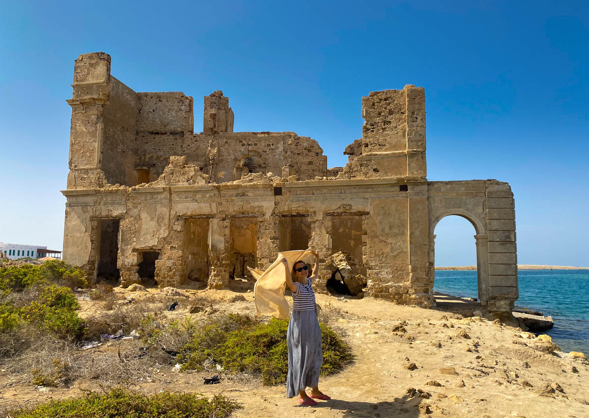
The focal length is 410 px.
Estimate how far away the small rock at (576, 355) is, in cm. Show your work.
Edges: (568, 354), (586, 356)
Real size ≈ 34.3 cm
Apparent size = √((586 - 568)² + (356 - 354)²) = 18 px
Depth = focal length × real size / apparent size = 410 × 34.3 / 18 = 781.3 cm
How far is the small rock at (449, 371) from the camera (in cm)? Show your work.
Edges: (439, 371), (457, 372)
Real size ≈ 26.4 cm
Apparent size = √((457 - 439)² + (372 - 371)²) = 18 px
Depth = focal length × real size / apparent size = 410 × 26.4 / 18 = 601.3 cm
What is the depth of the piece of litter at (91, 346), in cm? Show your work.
Edges: (81, 348), (101, 342)
Real size ≈ 35.9 cm
Apparent size = √((101 - 81)² + (348 - 342)²) = 21 px
Depth = focal length × real size / apparent size = 410 × 35.9 / 21 = 700.9 cm
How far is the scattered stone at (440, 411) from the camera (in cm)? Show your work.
Edges: (433, 407), (449, 414)
Real size ≈ 19.3 cm
Apparent size = √((449 - 433)² + (414 - 407)²) = 17 px
Depth = focal length × real size / apparent size = 410 × 19.3 / 17 = 465.5 cm
